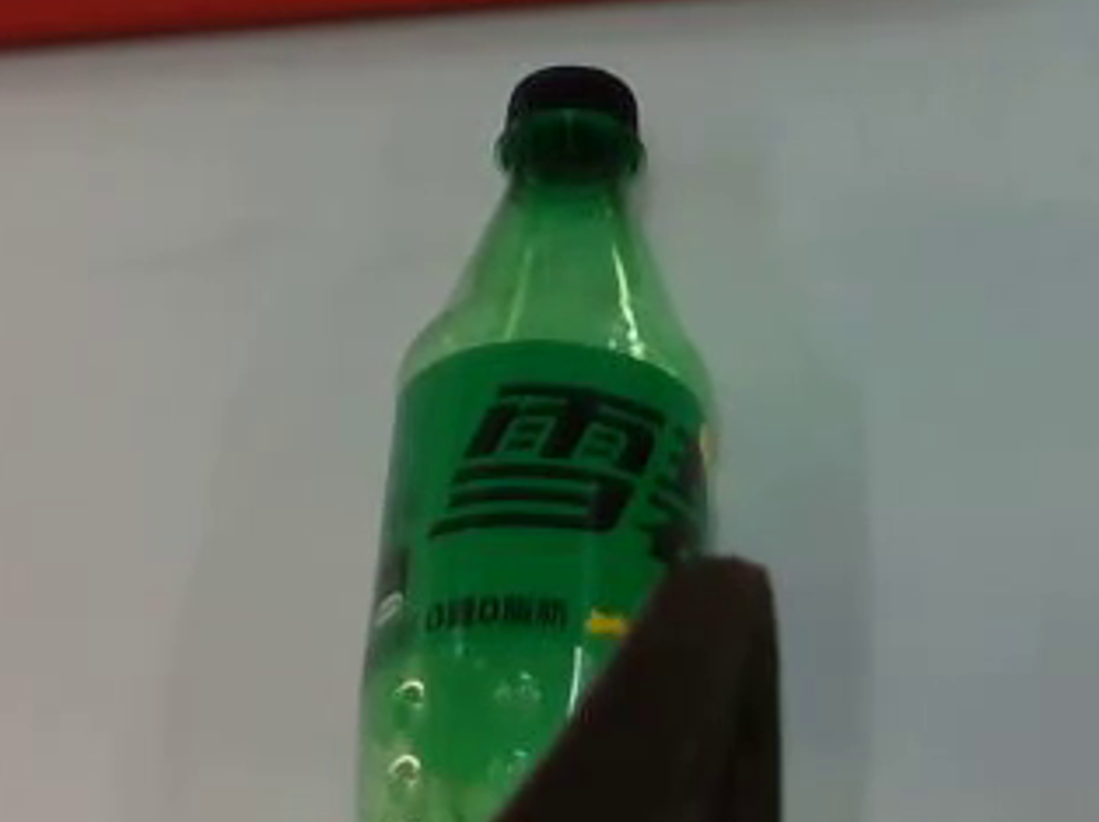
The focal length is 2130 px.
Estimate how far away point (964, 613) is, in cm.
41.9
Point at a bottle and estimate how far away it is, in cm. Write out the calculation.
Location: (547, 452)
Opposite edges: (389, 473), (705, 511)
Span in the image = sqrt((705 - 389)^2 + (511 - 473)^2) = 318 px
Physical span: about 5.7 cm
Distance = focal length * physical span / span in the image = 2130 * 5.7 / 318 = 38.2 cm
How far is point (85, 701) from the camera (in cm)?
41.7
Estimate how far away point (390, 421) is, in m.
0.45
